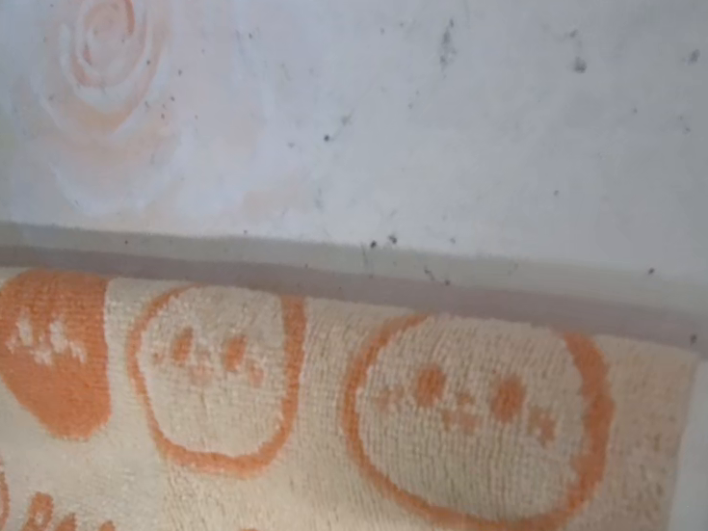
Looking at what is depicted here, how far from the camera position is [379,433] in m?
0.125

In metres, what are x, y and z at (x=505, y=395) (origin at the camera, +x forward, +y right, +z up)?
(0.111, 0.027, -0.022)

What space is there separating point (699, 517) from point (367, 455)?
6.3 cm

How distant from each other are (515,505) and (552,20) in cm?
8.2

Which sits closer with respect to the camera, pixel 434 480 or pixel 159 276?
pixel 434 480

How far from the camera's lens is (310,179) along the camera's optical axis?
0.154 m

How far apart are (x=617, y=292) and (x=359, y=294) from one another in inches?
2.25

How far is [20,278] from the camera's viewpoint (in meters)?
0.189

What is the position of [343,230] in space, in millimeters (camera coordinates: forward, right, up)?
(149, -1, 6)

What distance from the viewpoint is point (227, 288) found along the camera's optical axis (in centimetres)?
15.4

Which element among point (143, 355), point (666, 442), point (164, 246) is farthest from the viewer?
point (164, 246)

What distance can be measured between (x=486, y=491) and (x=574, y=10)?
0.082 meters

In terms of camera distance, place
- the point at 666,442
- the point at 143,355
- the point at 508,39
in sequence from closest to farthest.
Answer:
the point at 666,442, the point at 508,39, the point at 143,355

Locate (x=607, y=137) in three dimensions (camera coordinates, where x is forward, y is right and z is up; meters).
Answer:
(0.116, 0.045, 0.021)

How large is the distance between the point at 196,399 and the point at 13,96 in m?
0.112

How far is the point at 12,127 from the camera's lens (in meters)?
0.217

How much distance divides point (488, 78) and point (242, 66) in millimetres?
62

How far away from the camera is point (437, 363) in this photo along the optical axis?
119 millimetres

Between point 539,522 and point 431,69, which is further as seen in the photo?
point 431,69

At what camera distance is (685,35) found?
10.8cm

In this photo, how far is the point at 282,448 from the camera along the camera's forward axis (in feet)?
0.459

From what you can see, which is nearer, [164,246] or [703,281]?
[703,281]

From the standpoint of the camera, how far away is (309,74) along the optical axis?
6.05 inches
